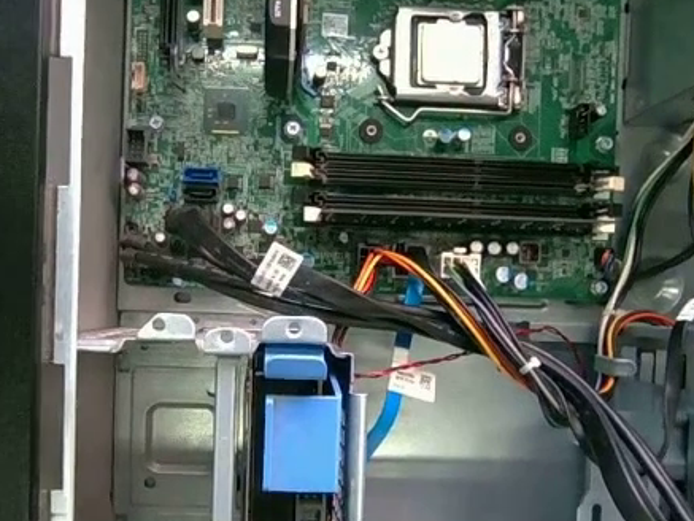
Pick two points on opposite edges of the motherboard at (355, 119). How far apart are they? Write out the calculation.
True size: about 24.3 cm
Opposite edges: (127, 119), (616, 119)
Size in the image = 616 - 127 = 489 px
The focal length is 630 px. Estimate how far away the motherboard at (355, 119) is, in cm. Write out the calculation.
Depth = focal length * true size / size in the image = 630 * 24.3 / 489 = 31.3 cm
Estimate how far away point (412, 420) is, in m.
0.332
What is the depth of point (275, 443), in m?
0.169
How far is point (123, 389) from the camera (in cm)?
32.1
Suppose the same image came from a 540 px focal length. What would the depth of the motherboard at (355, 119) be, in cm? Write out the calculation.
Depth = focal length * true size / size in the image = 540 * 24.3 / 489 = 26.8 cm
